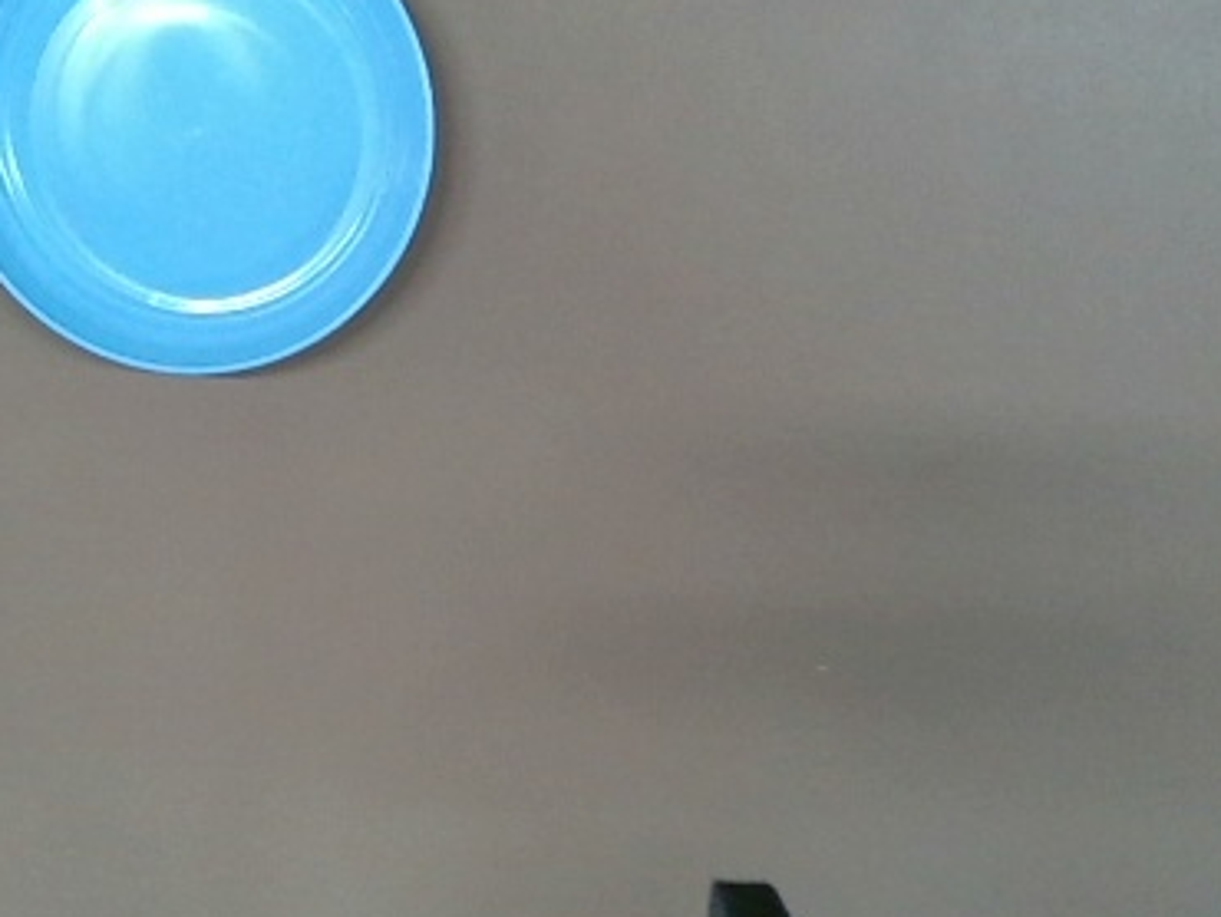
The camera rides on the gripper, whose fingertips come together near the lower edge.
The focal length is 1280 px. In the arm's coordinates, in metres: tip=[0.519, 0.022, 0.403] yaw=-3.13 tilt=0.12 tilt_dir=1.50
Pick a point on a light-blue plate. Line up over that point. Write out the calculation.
Light-blue plate: at (179, 97)
Going straight down, the gripper lands at: (402, 361)
Error right in the picture ≈ -0.090 m
Error up in the picture ≈ 0.111 m
Picture right, in the arm's axes = (cos(yaw), sin(yaw)) = (cos(-3.13), sin(-3.13)) = (-1.000, -0.012)
Picture up, in the arm's axes = (-sin(yaw), cos(yaw)) = (0.012, -1.000)
Move = error right × picture right + error up × picture up = -0.090 × (-1.000, -0.012) + 0.111 × (0.012, -1.000) = (0.091, -0.110) m
Goal = tip + move = (0.519, 0.022) + (0.091, -0.110) = (0.610, -0.088) m
Length of the move = √(0.091² + (-0.110)²) = 0.143 m
Lined up already (within 0.02 m)? 0.143 ≥ 0.02, so no
